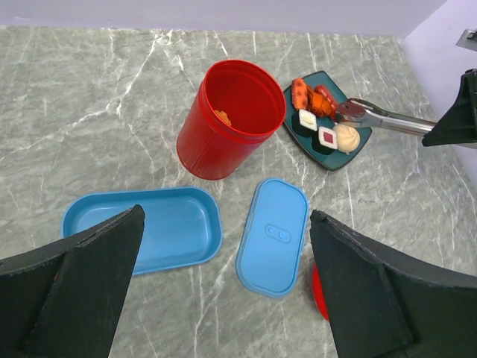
**How wide must the gripper open to fit around the tall red cup located at (235,87) (centimetres)?**
approximately 9.6 cm

**Ranking the tall red cup located at (235,87) and the dark teal plate located at (305,138) by distance from the camera, which comes out farther?**
the dark teal plate

**Compute the depth of the food located at (346,134) in camera coordinates. Use centimetres.**
approximately 54.6 cm

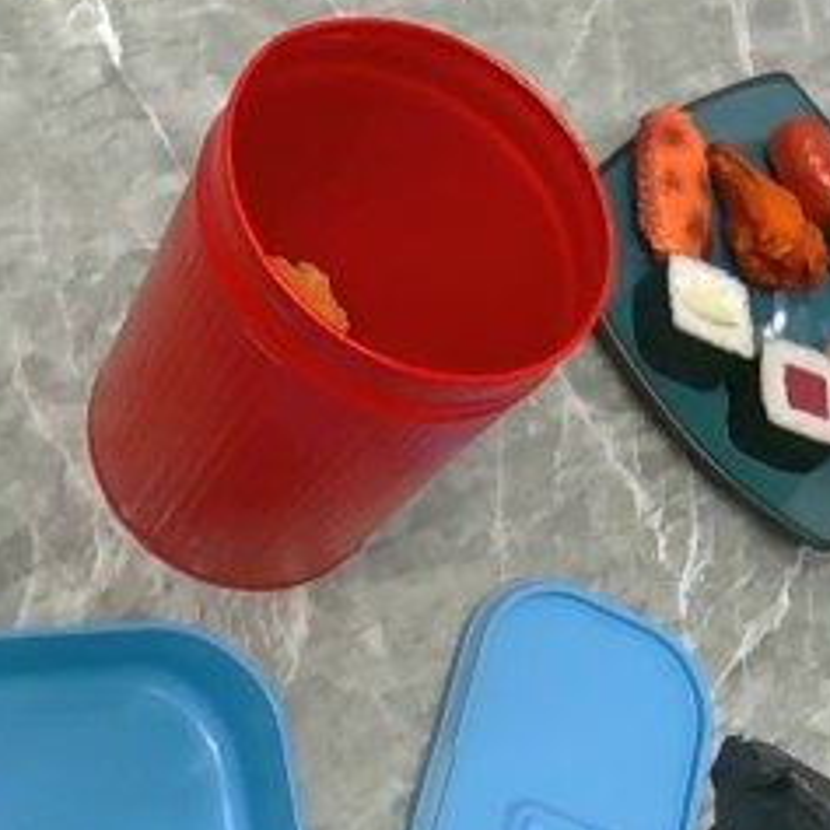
**Ranking the dark teal plate located at (821,495) and the tall red cup located at (379,152) by distance from the camera, which comes out farther?**
the dark teal plate

